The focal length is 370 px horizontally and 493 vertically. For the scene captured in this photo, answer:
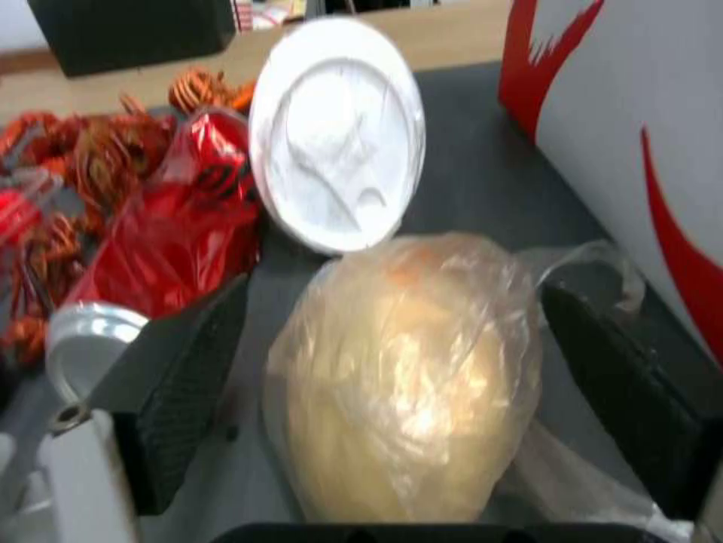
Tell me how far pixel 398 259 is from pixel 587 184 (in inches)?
5.58

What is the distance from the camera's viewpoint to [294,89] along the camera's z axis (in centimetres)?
16.3

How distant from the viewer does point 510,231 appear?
20.9cm

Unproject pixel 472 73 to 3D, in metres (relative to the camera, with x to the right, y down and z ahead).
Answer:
(0.110, -0.151, 0.366)

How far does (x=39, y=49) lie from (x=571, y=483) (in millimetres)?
787

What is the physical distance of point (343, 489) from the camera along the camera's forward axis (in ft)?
0.334

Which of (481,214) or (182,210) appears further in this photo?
(481,214)

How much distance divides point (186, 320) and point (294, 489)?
0.212ft

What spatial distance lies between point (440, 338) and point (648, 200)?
4.69 inches

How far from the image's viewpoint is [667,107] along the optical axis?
0.448 feet

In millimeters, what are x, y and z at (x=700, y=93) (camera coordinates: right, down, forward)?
(116, -47, 124)

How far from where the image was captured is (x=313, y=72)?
0.529 ft

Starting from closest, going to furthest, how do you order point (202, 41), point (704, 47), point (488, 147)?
1. point (704, 47)
2. point (488, 147)
3. point (202, 41)

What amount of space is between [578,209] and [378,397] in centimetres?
17.6

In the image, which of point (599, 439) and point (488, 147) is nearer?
point (599, 439)

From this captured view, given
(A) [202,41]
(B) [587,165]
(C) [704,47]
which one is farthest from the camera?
(A) [202,41]

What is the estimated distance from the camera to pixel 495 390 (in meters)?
0.102

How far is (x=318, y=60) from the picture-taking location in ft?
0.526

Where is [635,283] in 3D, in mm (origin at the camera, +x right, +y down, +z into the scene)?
(129, 3, 172)

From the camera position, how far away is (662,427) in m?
0.075

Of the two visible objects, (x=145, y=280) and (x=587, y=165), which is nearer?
(x=145, y=280)

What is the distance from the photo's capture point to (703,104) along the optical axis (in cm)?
12.4

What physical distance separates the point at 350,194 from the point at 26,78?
64.4cm
